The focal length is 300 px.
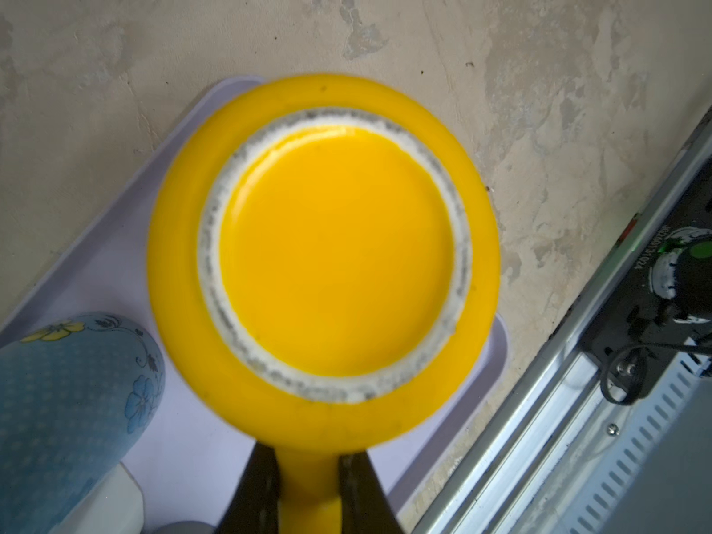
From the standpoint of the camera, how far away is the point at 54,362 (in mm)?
115

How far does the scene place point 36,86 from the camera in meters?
0.150

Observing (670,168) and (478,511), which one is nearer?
(478,511)

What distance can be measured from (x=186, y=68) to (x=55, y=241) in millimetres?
128

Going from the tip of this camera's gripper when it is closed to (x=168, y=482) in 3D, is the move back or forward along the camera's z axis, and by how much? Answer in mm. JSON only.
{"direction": "forward", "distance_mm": 87}

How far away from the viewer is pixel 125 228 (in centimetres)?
16.6

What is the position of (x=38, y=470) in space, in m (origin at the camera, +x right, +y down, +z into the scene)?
(-0.109, 0.066, 0.091)

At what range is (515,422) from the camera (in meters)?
0.254

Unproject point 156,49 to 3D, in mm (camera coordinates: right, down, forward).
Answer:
(-123, -126, 167)

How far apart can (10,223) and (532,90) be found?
14.14 inches

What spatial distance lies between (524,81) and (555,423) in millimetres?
248

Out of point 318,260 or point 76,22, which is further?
point 76,22

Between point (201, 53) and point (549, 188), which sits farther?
point (549, 188)

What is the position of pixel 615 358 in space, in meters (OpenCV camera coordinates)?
(0.198, 0.066, 0.262)

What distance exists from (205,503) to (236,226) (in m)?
0.221

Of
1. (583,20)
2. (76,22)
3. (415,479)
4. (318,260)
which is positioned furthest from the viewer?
(583,20)

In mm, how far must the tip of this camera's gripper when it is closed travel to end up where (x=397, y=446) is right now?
153

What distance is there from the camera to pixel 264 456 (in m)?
0.066

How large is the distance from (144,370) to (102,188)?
10.6cm

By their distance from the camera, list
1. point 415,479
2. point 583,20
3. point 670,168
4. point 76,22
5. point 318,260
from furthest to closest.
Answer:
point 670,168 → point 583,20 → point 415,479 → point 76,22 → point 318,260

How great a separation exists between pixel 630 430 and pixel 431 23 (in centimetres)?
33.7

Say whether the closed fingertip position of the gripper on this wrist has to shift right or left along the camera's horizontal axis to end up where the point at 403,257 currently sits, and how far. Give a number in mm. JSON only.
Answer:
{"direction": "right", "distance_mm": 21}

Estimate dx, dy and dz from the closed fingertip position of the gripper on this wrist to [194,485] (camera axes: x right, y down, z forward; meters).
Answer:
(-0.094, 0.086, 0.092)

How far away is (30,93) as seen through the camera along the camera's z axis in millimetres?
149

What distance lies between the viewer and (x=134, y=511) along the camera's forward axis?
0.170 meters

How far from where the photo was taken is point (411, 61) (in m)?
0.212

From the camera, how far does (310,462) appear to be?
6.6 cm
